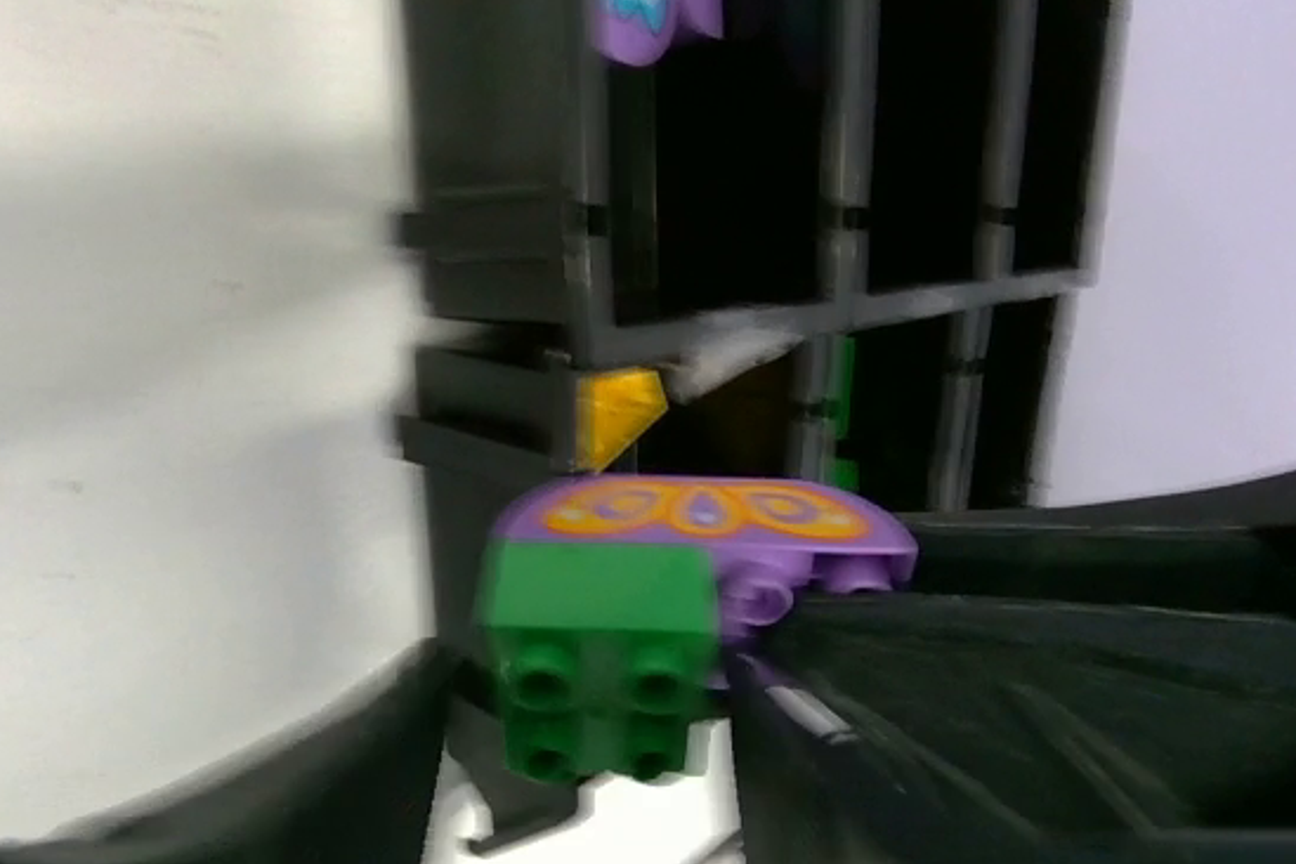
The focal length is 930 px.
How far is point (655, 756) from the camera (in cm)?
14.1
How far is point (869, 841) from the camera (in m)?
0.074
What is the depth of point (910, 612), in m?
0.139
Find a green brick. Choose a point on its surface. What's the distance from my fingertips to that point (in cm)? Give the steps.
Where the fingertips would meet: pixel (583, 659), depth: about 14.9 cm
Green brick: pixel (600, 626), depth: about 12.8 cm
Ahead = object depth - fingertip depth = 12.8 - 14.9 = -2.1 cm
Right of the fingertips: about 0.3 cm
Down from the fingertips: about -0.7 cm
Straight-line distance = sqrt(ahead^2 + right^2 + down^2) = sqrt((-2.1)^2 + 0.3^2 + (-0.7)^2) = 2.2 cm
